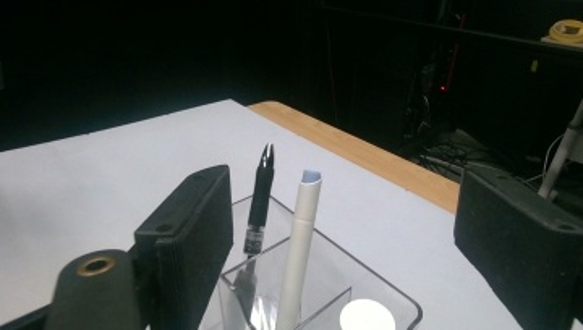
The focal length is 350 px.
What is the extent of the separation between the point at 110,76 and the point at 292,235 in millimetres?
730

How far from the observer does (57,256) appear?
32.4 centimetres

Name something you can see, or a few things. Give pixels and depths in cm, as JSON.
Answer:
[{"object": "stubby white tube", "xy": [366, 327], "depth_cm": 16.4}]

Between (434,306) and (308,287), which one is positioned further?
(434,306)

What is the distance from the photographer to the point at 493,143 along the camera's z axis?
5.939 feet

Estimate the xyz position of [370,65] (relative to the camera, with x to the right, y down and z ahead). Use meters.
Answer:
(0.365, -0.461, 1.616)

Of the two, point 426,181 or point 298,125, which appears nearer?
point 426,181

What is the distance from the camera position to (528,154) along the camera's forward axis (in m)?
1.638

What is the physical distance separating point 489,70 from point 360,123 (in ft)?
2.382

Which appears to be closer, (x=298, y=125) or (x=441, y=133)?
(x=298, y=125)

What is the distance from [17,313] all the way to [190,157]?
0.843ft

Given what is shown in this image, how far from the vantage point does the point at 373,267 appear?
0.317 meters

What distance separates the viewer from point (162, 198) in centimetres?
40.4

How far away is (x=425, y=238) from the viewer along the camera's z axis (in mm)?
353

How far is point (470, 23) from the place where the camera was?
6.140 ft

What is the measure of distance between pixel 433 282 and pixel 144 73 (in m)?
0.780

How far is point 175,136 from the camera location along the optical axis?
1.779 ft

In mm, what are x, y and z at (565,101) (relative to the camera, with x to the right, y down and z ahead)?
(1181, -275, 1455)
